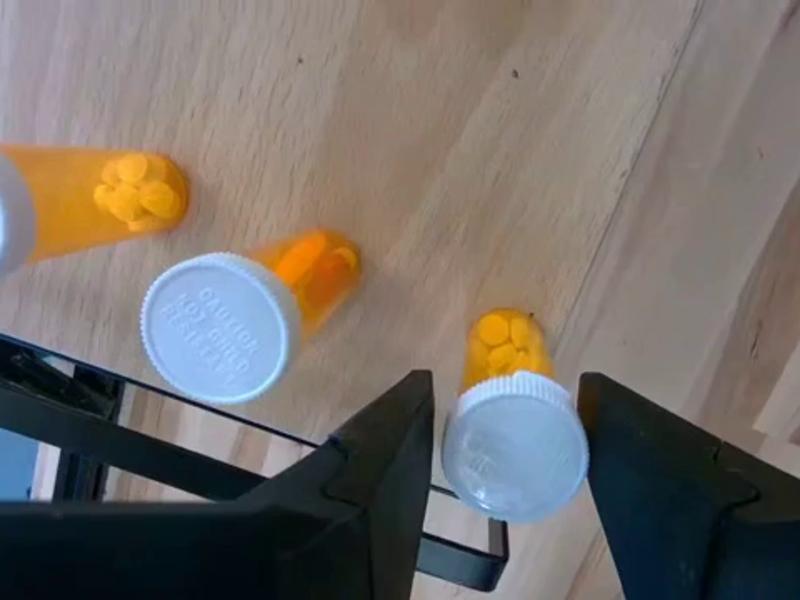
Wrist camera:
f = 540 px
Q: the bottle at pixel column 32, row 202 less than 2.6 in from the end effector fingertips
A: No
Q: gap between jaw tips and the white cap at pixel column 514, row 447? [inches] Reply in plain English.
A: Straight-line range from the fingertips to the white cap at pixel column 514, row 447: 0.8 in.
